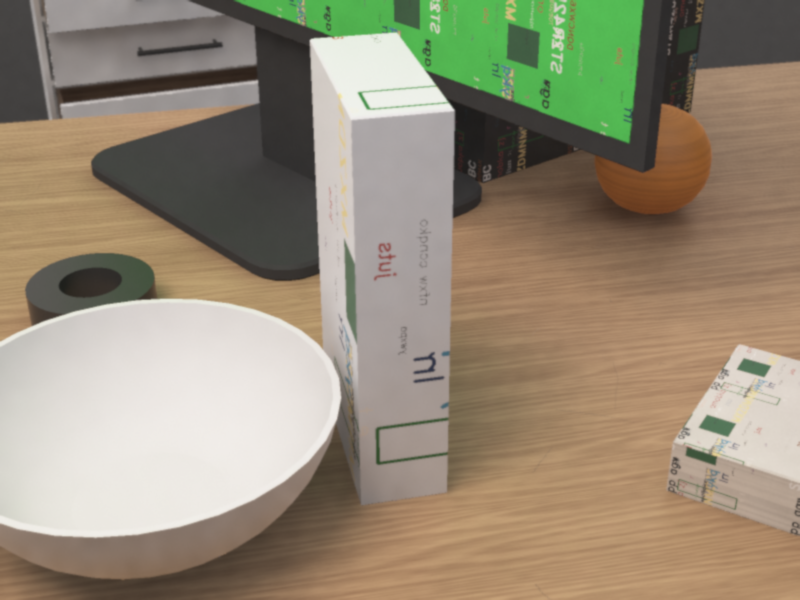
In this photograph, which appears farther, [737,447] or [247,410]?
[247,410]

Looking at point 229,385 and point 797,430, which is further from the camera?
point 229,385

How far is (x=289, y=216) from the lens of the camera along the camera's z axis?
699 millimetres

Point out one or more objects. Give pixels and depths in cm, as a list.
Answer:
- bowl [156,434]: 52.1 cm

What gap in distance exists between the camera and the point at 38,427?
50.3cm

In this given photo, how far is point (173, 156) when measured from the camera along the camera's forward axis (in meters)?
0.78

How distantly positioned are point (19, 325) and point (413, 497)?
24.5 centimetres

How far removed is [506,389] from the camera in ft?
1.84

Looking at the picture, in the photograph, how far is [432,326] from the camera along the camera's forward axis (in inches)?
17.80

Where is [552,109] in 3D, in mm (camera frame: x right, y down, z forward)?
(71, -89, 555)

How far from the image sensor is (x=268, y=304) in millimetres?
630

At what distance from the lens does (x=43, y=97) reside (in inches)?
121.27

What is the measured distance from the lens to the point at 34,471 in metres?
0.49

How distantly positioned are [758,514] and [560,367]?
13.2cm

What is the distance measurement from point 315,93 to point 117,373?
154 mm

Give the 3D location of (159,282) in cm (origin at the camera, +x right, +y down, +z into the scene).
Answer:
(-13.2, -1.0, 65.2)

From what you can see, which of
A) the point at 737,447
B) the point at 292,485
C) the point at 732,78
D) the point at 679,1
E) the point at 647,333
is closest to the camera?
the point at 292,485

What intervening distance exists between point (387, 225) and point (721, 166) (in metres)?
0.42
